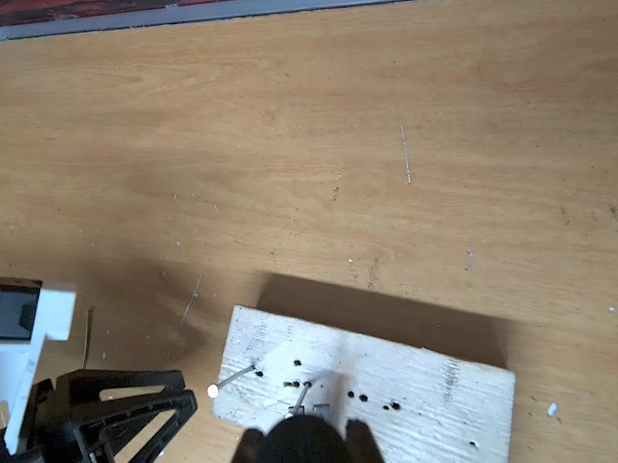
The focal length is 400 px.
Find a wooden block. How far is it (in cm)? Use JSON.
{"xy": [434, 402], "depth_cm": 25.9}
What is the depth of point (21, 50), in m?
0.58
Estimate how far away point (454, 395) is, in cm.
25.6
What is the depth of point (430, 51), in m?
0.36
